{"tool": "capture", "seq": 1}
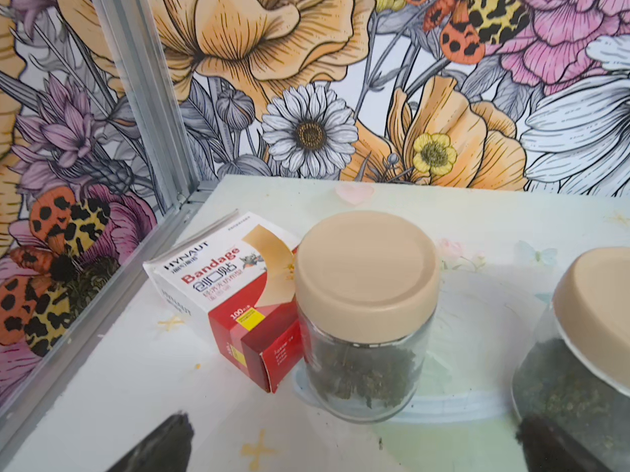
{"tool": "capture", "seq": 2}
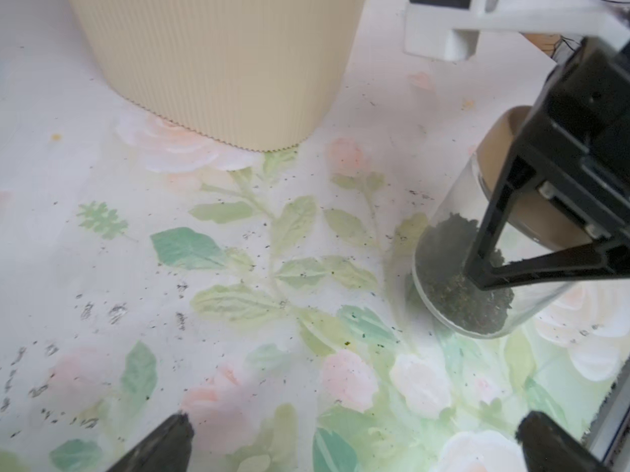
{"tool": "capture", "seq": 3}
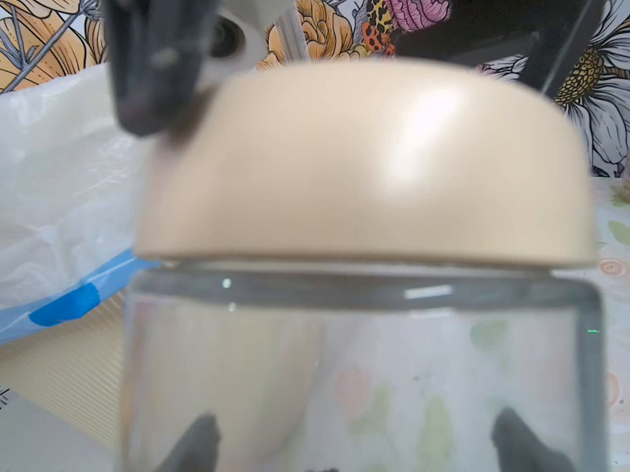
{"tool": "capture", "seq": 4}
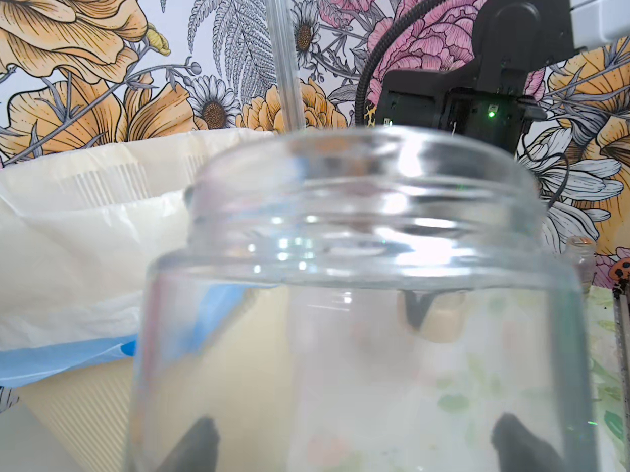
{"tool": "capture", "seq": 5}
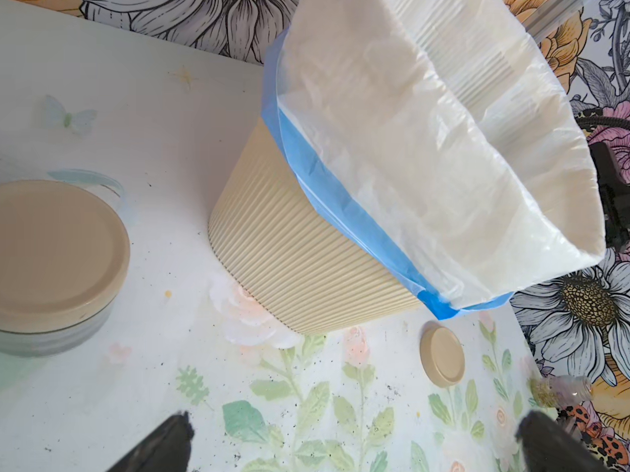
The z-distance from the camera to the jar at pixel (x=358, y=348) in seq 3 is 52 mm.
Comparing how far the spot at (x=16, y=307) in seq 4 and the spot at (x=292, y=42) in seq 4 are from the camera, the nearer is the spot at (x=16, y=307) in seq 4.
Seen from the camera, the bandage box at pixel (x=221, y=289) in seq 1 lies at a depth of 266 mm.
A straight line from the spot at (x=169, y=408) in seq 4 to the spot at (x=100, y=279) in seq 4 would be 165 mm long.
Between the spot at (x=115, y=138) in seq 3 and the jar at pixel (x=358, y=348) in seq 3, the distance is 156 mm.
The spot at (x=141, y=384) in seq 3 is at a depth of 65 mm.
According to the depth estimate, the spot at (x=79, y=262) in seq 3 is 164 mm from the camera.
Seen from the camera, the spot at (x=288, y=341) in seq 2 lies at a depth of 219 mm.
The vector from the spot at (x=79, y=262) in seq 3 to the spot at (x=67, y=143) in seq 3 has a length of 47 mm.
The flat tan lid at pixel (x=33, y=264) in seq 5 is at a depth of 210 mm.
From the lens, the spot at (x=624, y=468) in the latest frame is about 593 mm away.
